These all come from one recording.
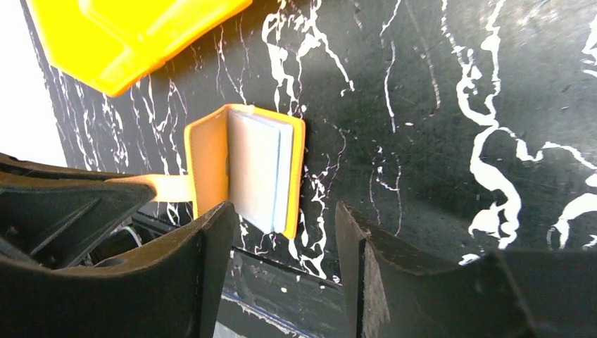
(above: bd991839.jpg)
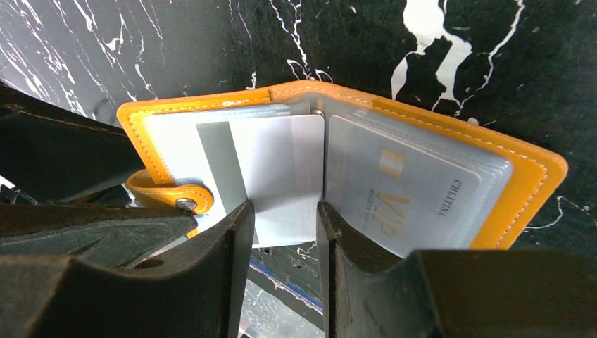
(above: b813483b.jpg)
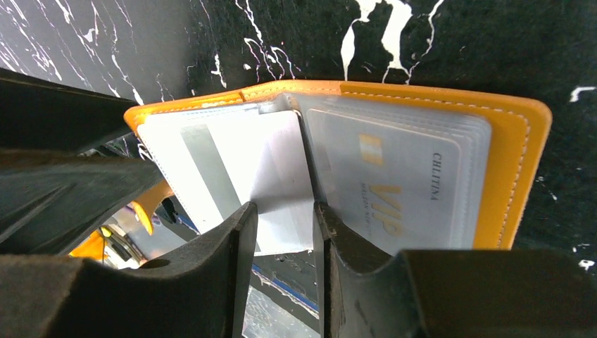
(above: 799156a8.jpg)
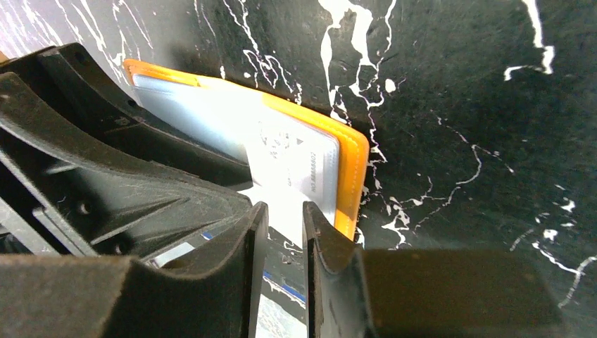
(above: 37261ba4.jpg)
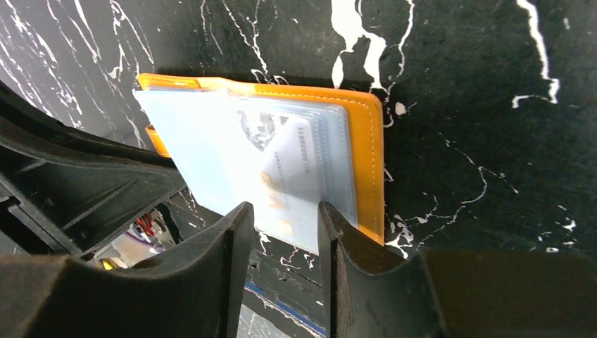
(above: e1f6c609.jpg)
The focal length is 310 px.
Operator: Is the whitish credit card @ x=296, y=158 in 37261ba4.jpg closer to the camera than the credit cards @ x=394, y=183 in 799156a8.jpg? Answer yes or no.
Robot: No.
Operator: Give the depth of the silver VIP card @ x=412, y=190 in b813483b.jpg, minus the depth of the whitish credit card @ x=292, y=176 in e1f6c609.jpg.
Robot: -4.5 centimetres.
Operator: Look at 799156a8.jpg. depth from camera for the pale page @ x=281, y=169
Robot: About 13.5 centimetres.
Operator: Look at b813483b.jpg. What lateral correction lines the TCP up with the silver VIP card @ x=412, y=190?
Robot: 4.7 centimetres to the right.
